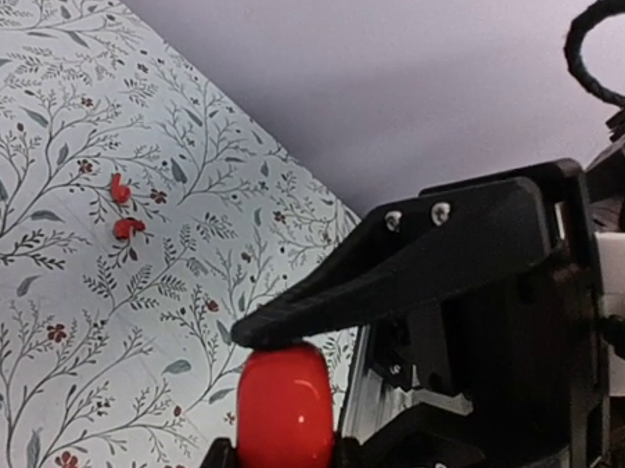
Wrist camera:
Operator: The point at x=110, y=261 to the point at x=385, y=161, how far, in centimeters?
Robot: 46.2 cm.
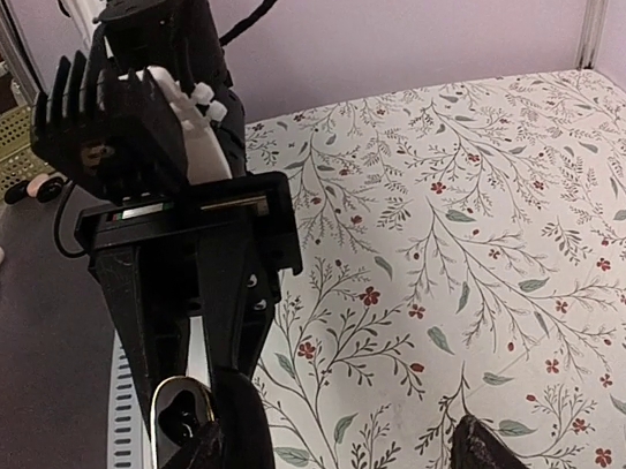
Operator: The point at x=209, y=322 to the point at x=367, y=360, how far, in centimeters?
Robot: 21.4 cm.
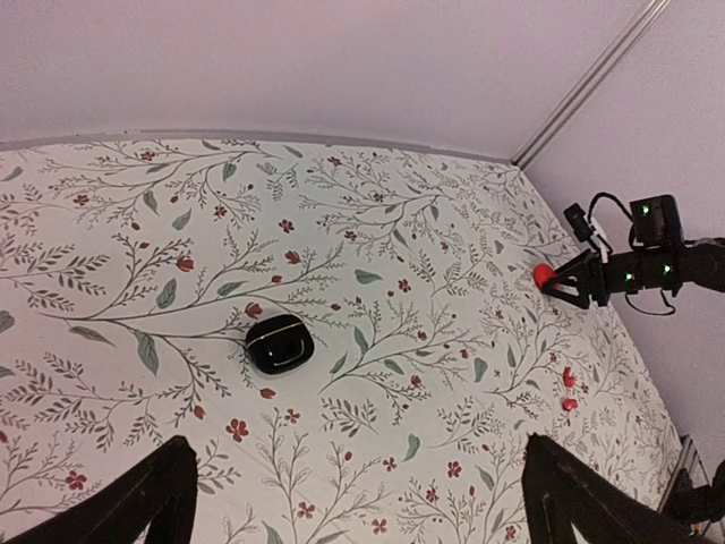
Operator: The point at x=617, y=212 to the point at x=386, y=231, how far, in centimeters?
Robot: 54.5 cm.
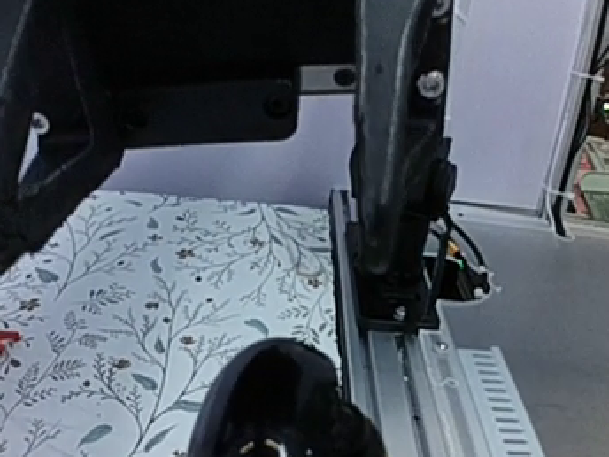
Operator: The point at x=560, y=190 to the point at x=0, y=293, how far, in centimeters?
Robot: 66.0 cm.
